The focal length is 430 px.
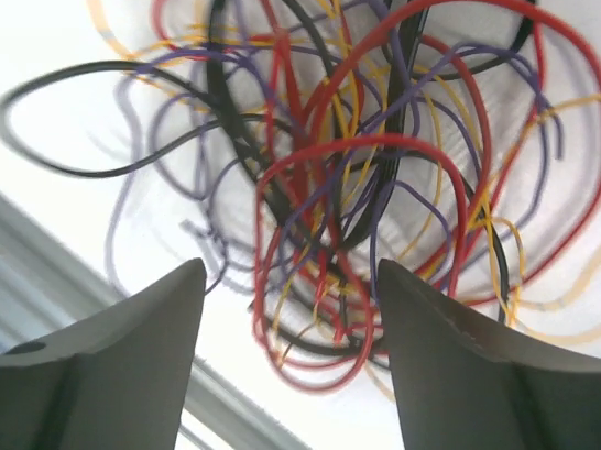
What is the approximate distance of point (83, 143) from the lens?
0.206m

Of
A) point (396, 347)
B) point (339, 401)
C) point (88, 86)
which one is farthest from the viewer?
point (339, 401)

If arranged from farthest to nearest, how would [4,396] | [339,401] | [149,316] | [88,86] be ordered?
[339,401]
[88,86]
[149,316]
[4,396]

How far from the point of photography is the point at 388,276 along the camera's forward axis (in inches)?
5.43

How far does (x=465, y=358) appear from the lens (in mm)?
77

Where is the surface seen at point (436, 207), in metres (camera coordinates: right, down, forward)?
(0.060, -0.008, 0.188)

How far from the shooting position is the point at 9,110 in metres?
0.206

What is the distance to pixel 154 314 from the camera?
0.099m

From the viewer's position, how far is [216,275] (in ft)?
0.724

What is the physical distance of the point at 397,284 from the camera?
12.5 centimetres

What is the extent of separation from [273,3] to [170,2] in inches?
1.74

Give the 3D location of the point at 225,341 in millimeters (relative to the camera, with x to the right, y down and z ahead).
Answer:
(-41, 64, 236)

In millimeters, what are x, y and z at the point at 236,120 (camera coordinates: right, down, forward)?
(-27, -45, 183)

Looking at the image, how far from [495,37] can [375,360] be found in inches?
6.18

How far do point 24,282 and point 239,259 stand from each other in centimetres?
13.5

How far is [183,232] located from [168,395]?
0.114 metres

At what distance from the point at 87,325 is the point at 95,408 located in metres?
0.025

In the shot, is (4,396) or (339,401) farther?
(339,401)

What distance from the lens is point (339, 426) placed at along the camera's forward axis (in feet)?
0.802

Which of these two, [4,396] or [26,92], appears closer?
[4,396]

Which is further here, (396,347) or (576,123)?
(576,123)

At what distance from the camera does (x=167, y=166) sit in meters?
0.203

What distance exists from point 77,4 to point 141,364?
0.167m
